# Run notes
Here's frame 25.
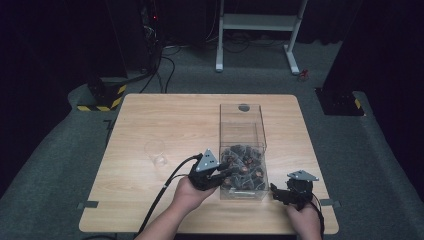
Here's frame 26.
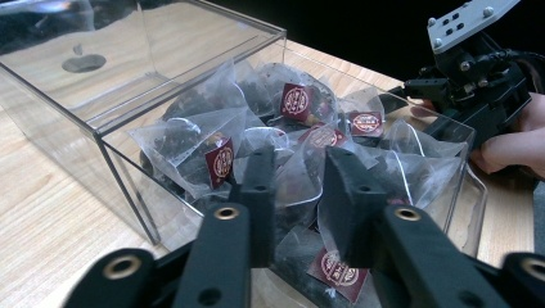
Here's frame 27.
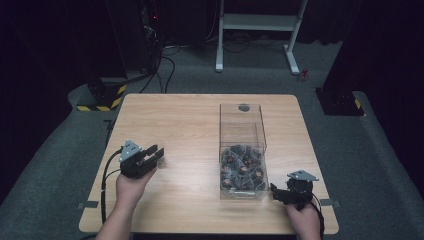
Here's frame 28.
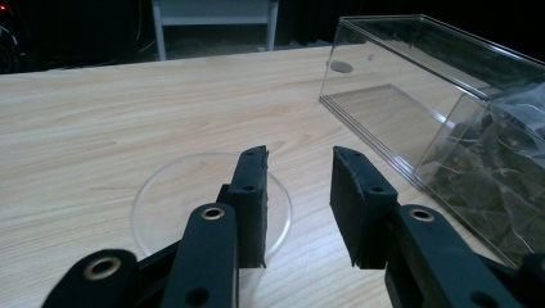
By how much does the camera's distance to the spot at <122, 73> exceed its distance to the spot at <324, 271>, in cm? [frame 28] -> 17.5 cm.
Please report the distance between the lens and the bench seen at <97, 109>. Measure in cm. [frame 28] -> 31.7 cm.
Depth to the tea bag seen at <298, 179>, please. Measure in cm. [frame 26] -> 13.0 cm.
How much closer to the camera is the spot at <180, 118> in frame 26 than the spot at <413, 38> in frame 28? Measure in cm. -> 26.0 cm.
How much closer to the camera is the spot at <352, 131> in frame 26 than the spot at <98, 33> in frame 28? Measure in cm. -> 119.9 cm.
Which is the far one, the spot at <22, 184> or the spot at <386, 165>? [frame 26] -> The spot at <22, 184>.
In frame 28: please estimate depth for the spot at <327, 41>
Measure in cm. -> 233.1 cm.
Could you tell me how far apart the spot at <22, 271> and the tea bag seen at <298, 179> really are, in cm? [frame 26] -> 19.4 cm.
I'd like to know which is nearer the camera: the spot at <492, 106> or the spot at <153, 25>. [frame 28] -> The spot at <492, 106>.
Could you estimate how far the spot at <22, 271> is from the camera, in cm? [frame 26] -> 18.2 cm.
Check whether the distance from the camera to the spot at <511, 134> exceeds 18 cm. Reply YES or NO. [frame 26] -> YES.
